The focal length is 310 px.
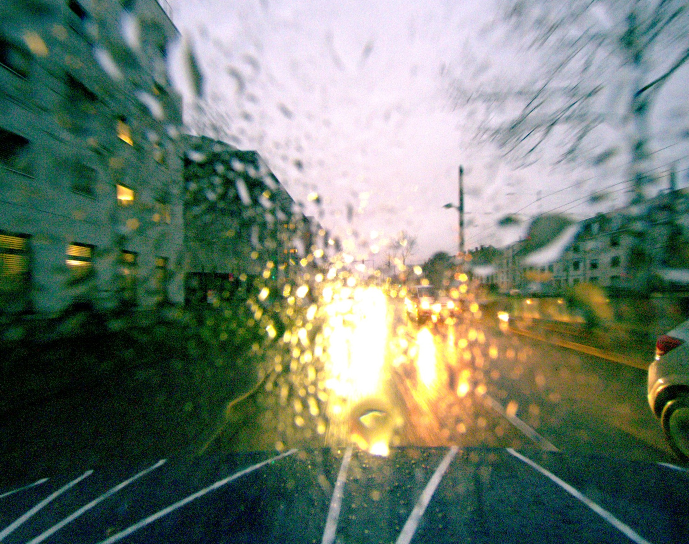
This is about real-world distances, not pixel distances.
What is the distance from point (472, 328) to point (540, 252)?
66.4m

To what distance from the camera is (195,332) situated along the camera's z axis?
9.76m

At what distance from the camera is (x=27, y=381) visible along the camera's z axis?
4876 millimetres

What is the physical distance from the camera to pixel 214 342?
856 centimetres

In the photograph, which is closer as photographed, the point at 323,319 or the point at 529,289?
the point at 323,319

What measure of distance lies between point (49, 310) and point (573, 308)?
1787cm

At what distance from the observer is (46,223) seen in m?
12.4

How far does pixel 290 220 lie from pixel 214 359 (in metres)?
64.4

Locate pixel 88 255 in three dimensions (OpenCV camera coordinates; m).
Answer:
(-11.57, -0.70, 14.51)

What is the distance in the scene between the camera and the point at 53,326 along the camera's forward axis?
10.9m

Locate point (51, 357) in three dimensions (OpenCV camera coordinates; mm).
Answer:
(-5742, 1688, 6180)

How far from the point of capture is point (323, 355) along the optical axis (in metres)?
7.70

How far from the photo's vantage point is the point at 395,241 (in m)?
45.0

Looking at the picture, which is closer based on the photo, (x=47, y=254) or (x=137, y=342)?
(x=137, y=342)

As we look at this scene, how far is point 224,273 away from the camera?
47.4 m

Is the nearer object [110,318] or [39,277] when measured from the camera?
[110,318]

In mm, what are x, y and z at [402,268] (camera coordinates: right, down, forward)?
(8084, -441, 42913)

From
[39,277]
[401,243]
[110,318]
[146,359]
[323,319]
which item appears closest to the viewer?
[146,359]

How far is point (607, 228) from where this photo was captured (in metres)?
48.4

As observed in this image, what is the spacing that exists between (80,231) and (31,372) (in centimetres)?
1107

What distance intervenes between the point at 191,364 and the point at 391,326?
25.9 feet

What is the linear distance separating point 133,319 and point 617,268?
59462 mm

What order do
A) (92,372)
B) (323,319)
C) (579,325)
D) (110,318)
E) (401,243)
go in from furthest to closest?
(401,243)
(323,319)
(579,325)
(110,318)
(92,372)
